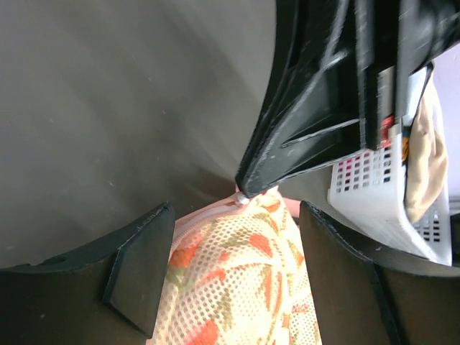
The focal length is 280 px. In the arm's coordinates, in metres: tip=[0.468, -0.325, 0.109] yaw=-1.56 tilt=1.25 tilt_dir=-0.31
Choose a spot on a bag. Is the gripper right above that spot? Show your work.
Bag: pixel (237, 285)
Going straight down, the gripper lands at: (211, 212)
Offset right in the image ≈ 0.006 m
Offset up in the image ≈ -0.039 m
Image right, in the arm's axes = (cos(yaw), sin(yaw)) = (cos(-1.56), sin(-1.56)) = (0.011, -1.000)
Image up, in the arm's axes = (-sin(yaw), cos(yaw)) = (1.000, 0.011)
Move = offset right × image right + offset up × image up = 0.006 × (0.011, -1.000) + (-0.039) × (1.000, 0.011) = (-0.039, -0.006) m
Goal = tip + move = (0.468, -0.325) + (-0.039, -0.006) = (0.429, -0.331) m
Length of the move = √((-0.039)² + (-0.006)²) = 0.039 m
Lined up (within 0.02 m)? 0.039 ≥ 0.02, so no
